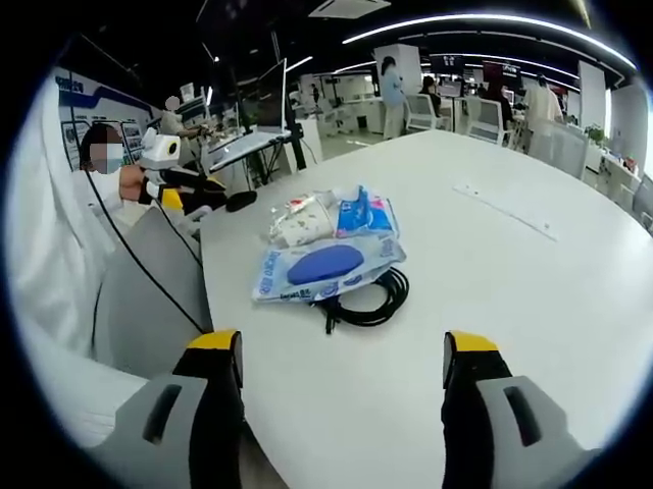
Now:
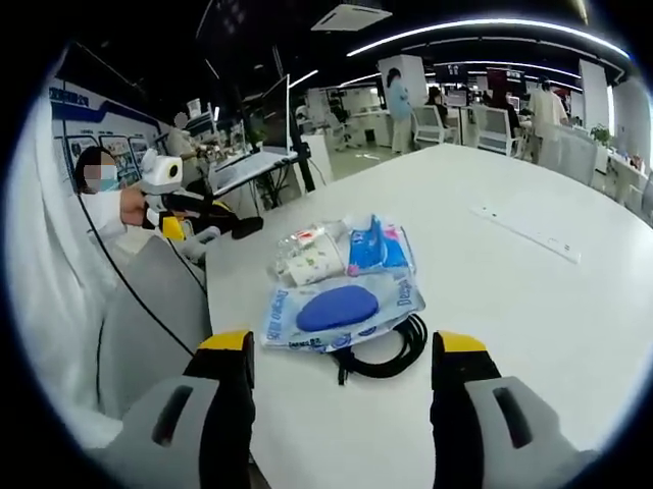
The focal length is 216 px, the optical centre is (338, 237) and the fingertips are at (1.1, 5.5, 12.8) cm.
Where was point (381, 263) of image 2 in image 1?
[366, 225]
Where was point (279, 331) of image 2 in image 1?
[270, 286]
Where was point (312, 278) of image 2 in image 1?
[303, 239]
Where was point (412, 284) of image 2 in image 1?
[395, 241]
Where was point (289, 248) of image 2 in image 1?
[281, 213]
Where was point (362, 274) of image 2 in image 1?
[350, 236]
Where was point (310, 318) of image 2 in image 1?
[300, 273]
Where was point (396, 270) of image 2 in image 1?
[381, 232]
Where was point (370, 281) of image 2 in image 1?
[357, 241]
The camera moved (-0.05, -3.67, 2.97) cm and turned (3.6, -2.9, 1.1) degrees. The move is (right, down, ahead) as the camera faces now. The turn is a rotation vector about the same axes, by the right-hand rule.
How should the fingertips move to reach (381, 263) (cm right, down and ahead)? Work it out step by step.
Match in image 1: (366, 225)
Lens distortion: small
Corrected for the turn = (366, 225) rotated by (-3.6, 2.9, -1.1) degrees = (377, 238)
Disparity in y = 238 − 263 = -25 px
Pixels from centre = 238 − 237 = 1 px
Depth = (focal length × move down − pixels from centre × move ahead) ÷ disparity = (216 × (-3.67) − 1 × 2.97) ÷ (-25) = (-792.72 − 2.97) ÷ (-25) = -795.69 ÷ (-25) = 31.8 cm
Right of the camera = (x − centre x) × depth ÷ focal length = (381 − 338) × 31.8 ÷ 216 = 6.3 cm
Down from the camera = (y − centre y) × depth ÷ focal length = (263 − 237) × 31.8 ÷ 216 = 3.8 cm
Offset = (right, down, depth) − fingertips = (6.3, 3.8, 31.8) − (1.1, 5.5, 12.8) = (5.2, -1.7, 19.0) cm
Would the fingertips close on that exact spot? no
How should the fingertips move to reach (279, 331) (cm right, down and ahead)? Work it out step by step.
Match in image 1: (270, 286)
Lens distortion: too large to triangulate
Estimated depth ≈ 26.5 cm
Right of the camera ≈ -8.1 cm
Down from the camera ≈ 12.8 cm
Offset = (right, down, depth) − fingertips = (-8.1, 12.8, 26.5) − (1.1, 5.5, 12.8) = (-9.2, 7.3, 13.7) cm
Would the fingertips close on that exact spot? no
